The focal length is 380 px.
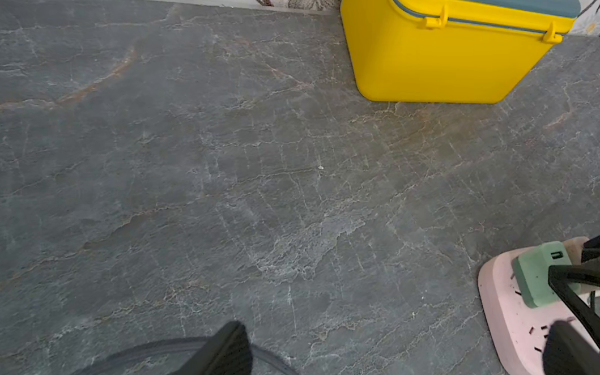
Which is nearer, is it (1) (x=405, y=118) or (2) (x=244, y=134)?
(2) (x=244, y=134)

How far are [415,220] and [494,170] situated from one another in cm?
12.7

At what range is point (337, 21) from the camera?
1.483 feet

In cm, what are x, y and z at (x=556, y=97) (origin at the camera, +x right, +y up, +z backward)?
(37.6, 12.0, -48.1)

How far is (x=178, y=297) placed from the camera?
12.08 inches

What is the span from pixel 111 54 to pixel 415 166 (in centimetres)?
29.9

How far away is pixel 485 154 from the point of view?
41.0cm

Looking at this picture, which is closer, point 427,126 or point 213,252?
point 213,252

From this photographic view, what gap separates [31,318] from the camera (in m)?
0.29

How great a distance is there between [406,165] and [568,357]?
320 mm

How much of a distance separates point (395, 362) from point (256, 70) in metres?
0.28

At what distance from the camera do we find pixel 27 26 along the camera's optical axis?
37.4cm

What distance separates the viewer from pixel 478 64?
362 millimetres

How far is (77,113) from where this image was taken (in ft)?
1.15

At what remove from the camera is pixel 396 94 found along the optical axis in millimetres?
396

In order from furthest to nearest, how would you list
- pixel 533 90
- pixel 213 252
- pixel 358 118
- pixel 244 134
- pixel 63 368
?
pixel 533 90 → pixel 358 118 → pixel 244 134 → pixel 213 252 → pixel 63 368

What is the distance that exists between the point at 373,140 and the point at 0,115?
0.974 ft

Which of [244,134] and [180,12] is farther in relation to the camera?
[180,12]

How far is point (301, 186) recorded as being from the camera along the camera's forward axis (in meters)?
0.35

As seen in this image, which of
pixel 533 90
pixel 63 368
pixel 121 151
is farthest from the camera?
pixel 533 90

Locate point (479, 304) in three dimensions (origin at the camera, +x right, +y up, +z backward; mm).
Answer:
(164, -100, -336)

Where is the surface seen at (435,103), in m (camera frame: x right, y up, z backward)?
(0.163, 0.093, -0.427)

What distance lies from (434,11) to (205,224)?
246 mm
